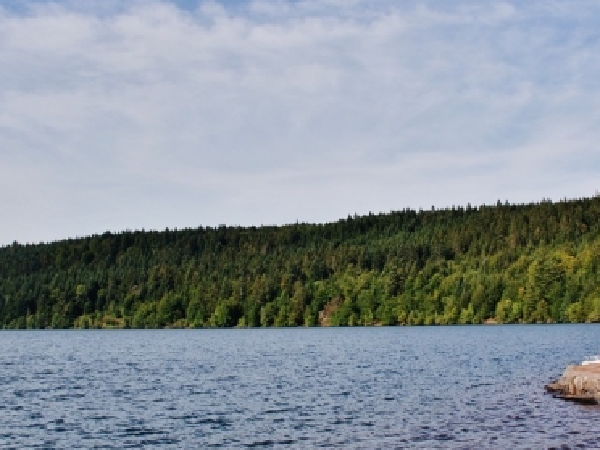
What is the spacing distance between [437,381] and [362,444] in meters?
21.5

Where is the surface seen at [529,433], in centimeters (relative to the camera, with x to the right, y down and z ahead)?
(775, 701, 2825)

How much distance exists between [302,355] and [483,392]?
125 feet

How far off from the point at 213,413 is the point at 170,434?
5674mm

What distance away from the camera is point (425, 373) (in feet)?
178

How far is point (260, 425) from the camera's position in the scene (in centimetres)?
3288

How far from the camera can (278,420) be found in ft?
112

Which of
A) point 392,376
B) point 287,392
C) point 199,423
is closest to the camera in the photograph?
point 199,423

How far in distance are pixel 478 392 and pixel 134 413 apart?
16565 mm

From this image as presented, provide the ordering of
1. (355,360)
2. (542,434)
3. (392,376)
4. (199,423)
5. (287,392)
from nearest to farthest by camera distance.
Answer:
(542,434), (199,423), (287,392), (392,376), (355,360)

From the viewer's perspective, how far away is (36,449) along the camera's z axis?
28710mm

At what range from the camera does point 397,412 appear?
115ft

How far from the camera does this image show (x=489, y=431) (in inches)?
1146

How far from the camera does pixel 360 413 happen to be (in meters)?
35.2

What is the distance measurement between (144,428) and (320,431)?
717cm

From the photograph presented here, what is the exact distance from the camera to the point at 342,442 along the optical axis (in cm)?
2801

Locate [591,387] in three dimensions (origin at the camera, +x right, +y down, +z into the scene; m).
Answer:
(12.50, 6.99, 35.90)

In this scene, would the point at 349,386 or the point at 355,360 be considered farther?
the point at 355,360

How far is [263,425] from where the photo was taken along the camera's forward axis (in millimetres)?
32848

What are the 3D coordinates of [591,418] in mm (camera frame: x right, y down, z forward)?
(10720, 7119, 30800)

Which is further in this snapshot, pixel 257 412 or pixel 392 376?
pixel 392 376

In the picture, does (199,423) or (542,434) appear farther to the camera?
(199,423)

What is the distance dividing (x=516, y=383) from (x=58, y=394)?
25256 mm
